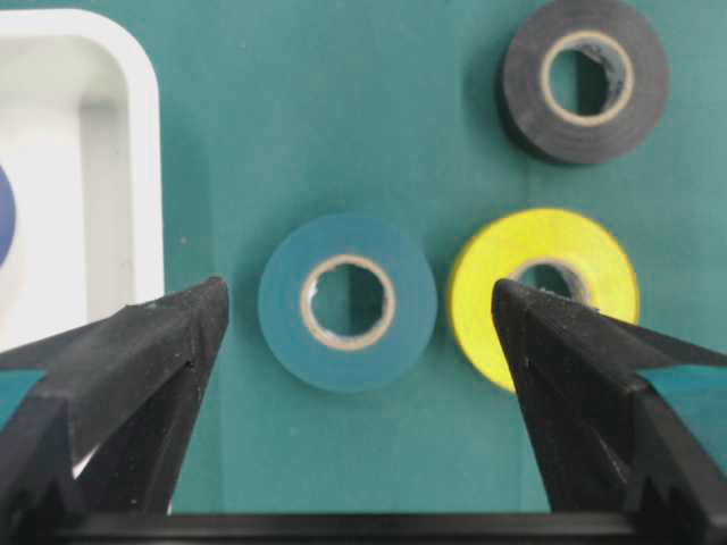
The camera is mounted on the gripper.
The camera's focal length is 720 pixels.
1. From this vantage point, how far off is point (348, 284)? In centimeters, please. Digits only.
31.2
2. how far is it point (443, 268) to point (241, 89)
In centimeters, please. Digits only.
11.8
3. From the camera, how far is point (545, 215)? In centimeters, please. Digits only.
29.8
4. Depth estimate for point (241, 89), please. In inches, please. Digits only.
12.5
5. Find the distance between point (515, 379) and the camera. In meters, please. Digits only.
0.152
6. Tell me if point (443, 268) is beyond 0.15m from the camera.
yes
